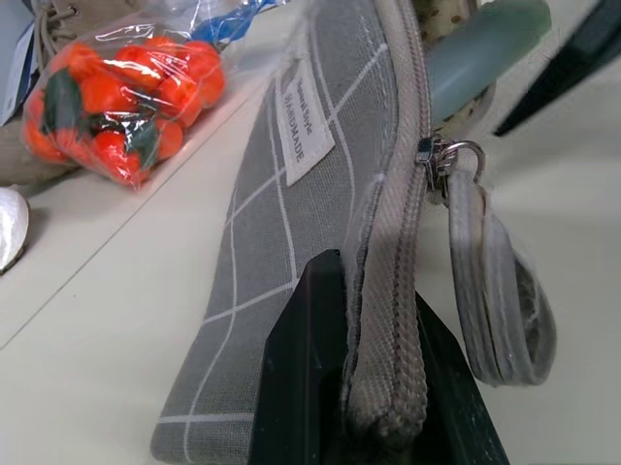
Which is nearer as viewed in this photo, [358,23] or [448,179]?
[448,179]

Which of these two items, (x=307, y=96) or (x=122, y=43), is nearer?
(x=307, y=96)

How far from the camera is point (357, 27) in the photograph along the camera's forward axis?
10.7 centimetres

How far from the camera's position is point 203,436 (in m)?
0.110

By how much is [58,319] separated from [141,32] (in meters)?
0.292

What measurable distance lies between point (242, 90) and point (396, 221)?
31.7cm

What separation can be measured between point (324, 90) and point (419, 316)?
8.5 centimetres

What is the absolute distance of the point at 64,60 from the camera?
28.5 cm

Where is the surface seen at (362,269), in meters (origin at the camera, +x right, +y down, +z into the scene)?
(0.009, 0.006, 0.067)

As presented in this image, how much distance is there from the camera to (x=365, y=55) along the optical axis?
102 millimetres

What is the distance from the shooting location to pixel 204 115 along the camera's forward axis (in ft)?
1.117

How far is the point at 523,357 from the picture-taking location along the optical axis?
0.205ft

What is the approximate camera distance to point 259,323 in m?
0.121

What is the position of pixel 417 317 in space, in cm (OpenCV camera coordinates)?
(1.9, 1.5, 6.8)

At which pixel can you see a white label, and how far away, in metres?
(309,126), 0.131 metres

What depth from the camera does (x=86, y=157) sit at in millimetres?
286

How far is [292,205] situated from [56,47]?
1.178 ft
